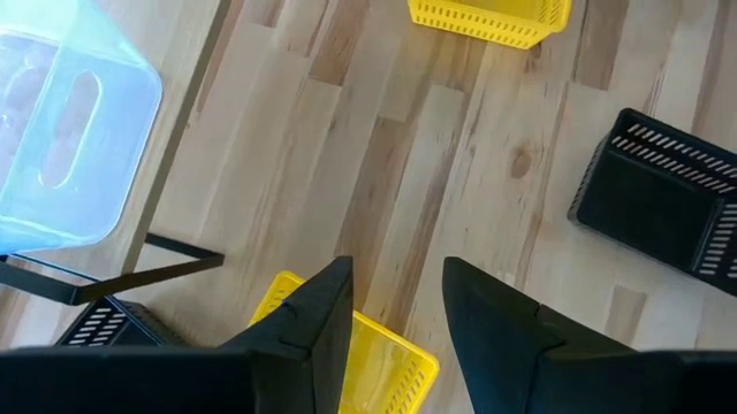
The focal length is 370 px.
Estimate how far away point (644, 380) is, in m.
0.040
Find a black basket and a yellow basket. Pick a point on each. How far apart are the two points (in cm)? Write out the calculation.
Black basket: at (656, 197), depth ≈ 36.7 cm
Yellow basket: at (508, 22), depth ≈ 35.2 cm
Difference across the image ≈ 22.6 cm
Depth difference = 36.7 − 35.2 = 1.5 cm
Total distance = √(difference across the image² + depth difference²) = √(22.6² + 1.5²) = 22.6 cm
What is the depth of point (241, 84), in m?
0.396
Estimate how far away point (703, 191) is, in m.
0.365
